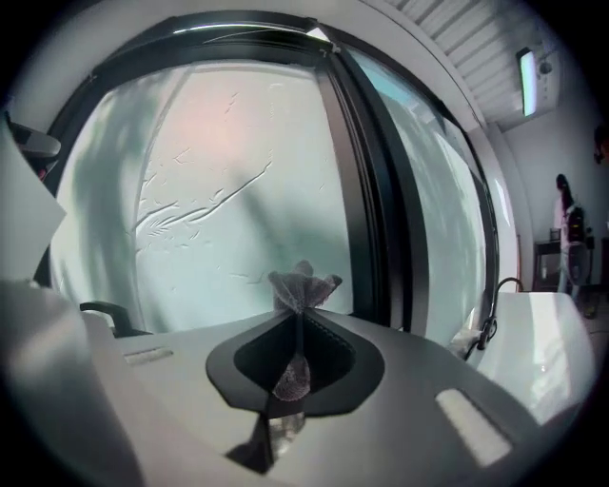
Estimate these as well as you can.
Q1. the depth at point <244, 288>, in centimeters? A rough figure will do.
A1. Roughly 21 cm

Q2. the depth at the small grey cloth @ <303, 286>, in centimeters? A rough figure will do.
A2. Roughly 11 cm

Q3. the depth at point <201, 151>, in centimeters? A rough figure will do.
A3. Roughly 21 cm

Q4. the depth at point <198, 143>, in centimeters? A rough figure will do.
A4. Roughly 21 cm

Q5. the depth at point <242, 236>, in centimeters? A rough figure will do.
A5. Roughly 22 cm

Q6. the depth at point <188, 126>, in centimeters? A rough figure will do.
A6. Roughly 20 cm

